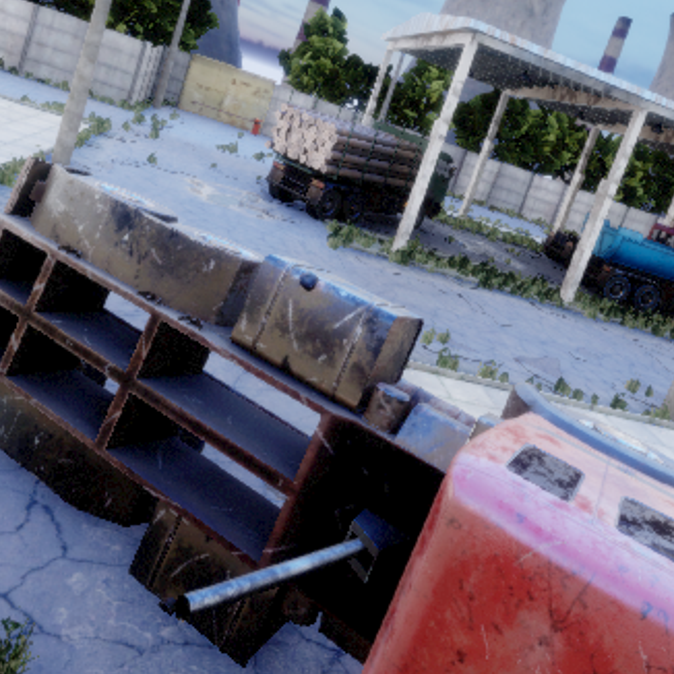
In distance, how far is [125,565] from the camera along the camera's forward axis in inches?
264

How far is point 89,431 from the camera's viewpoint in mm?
6754

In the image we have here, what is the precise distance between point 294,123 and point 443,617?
872 inches

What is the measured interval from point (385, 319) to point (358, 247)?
16316 millimetres

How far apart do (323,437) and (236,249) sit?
2680 mm

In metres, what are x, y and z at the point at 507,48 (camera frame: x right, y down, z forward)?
(5.70, -9.63, 20.26)

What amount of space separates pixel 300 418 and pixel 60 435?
3.80 metres

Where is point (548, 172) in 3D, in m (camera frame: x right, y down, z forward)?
(18.46, -14.36, 54.23)

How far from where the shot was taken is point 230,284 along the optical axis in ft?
21.4

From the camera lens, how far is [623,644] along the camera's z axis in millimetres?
2652

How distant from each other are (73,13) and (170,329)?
38.7 metres

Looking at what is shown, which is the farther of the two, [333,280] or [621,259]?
[621,259]

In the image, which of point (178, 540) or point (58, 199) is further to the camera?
point (58, 199)

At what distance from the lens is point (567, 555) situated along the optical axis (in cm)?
275

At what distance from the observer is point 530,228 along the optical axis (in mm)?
46212

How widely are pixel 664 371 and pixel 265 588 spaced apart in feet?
61.0

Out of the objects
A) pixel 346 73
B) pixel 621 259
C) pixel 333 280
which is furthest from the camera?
pixel 346 73

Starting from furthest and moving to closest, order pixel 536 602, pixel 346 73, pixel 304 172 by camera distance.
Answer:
pixel 346 73, pixel 304 172, pixel 536 602

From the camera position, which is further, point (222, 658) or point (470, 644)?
point (222, 658)

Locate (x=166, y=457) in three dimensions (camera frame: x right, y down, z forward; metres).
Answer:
(-1.58, 1.07, 6.85)

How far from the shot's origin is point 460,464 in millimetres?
3151

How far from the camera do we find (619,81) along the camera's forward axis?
20.8 m

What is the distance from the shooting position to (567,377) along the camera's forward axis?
632 inches
